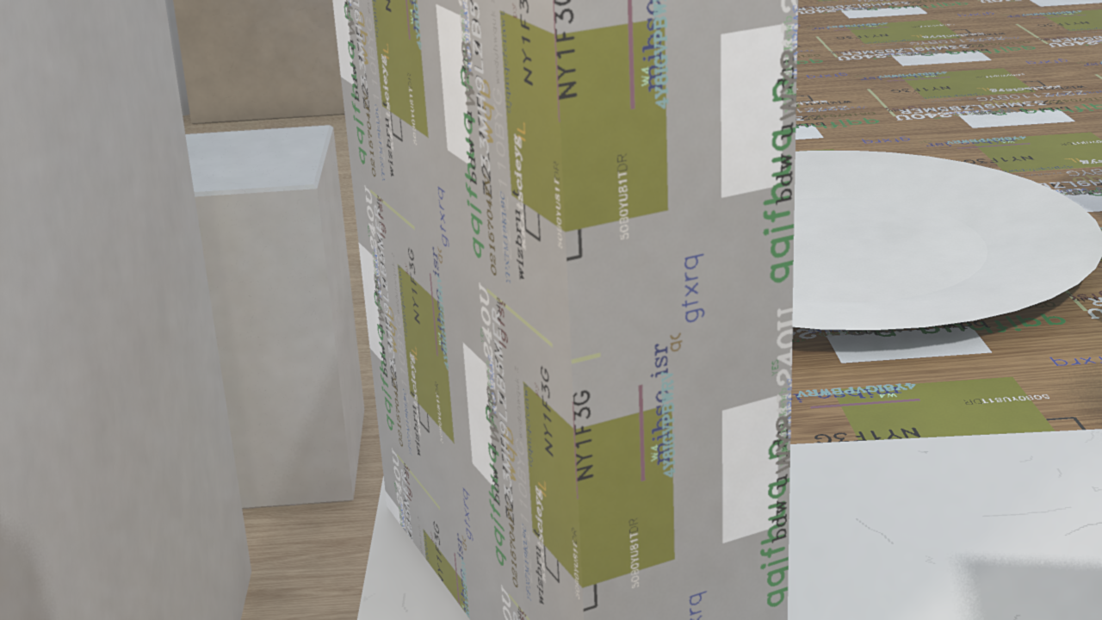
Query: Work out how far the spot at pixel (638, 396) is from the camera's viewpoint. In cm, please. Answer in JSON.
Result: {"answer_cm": 38.4}
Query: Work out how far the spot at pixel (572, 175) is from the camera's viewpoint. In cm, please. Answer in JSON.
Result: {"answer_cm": 35.4}
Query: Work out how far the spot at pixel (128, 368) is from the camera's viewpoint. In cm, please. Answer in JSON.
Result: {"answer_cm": 118.0}
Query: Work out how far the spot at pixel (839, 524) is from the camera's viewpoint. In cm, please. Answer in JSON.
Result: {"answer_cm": 54.6}
